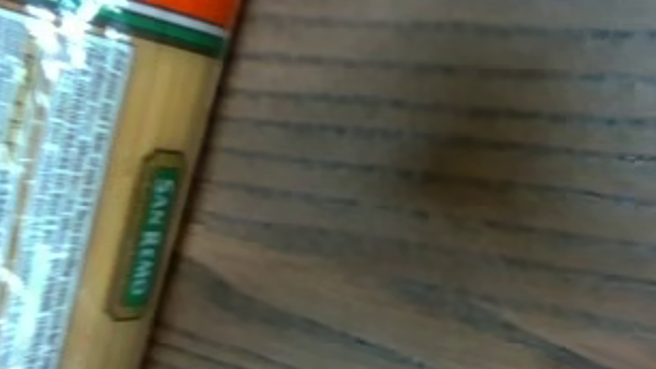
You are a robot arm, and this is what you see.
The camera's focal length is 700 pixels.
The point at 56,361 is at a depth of 0.125 metres.
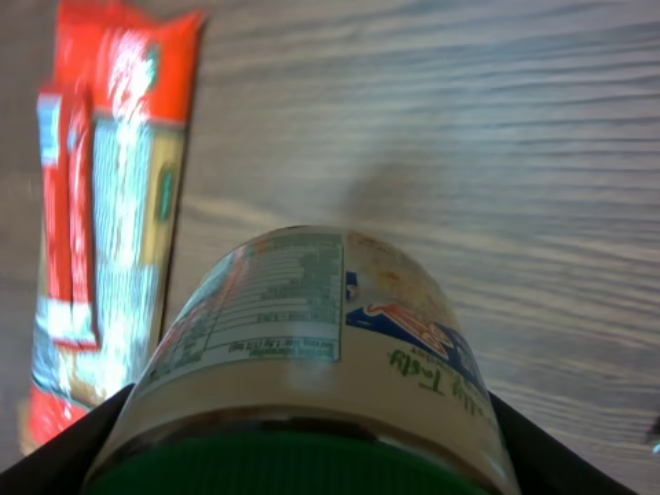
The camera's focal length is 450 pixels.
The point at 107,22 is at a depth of 0.241 metres.
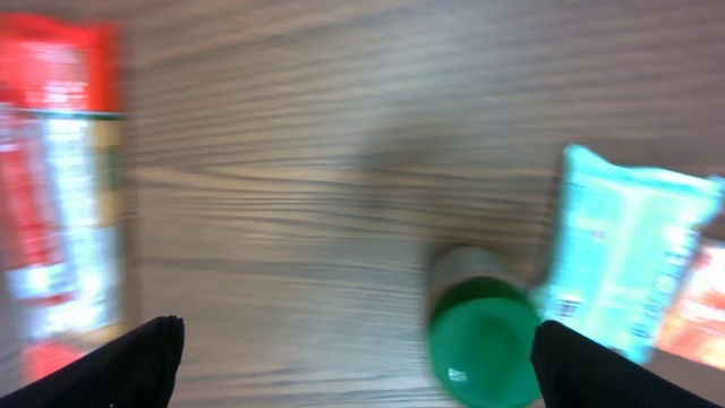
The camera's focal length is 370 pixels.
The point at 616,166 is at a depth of 0.217 metres.
